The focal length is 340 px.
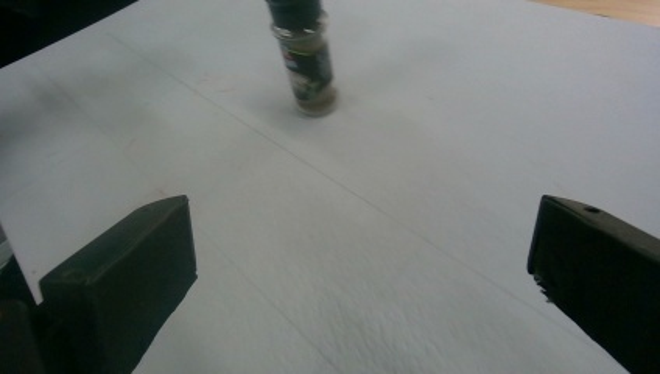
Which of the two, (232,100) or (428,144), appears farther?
(232,100)

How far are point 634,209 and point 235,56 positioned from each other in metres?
0.372

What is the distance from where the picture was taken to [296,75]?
0.265 metres

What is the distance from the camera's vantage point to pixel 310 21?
0.230m

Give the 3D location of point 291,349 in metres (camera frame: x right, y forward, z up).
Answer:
(-0.021, 0.191, -0.092)

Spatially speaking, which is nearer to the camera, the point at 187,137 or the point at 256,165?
the point at 256,165

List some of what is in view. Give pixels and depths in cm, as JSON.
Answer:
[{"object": "jar", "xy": [305, 63], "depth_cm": 25.2}]

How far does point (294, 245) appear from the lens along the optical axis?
9.02 inches

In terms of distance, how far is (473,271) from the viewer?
0.658ft

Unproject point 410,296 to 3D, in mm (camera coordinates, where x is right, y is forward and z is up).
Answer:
(47, 198, -65)

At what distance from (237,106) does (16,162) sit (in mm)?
220

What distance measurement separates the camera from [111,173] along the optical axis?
296 mm

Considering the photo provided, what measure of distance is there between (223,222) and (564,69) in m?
0.310

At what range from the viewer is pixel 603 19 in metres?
0.318

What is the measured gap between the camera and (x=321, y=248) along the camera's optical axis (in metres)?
0.225

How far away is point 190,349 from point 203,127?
194 millimetres

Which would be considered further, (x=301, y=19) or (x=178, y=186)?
(x=178, y=186)

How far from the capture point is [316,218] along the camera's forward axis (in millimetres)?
238
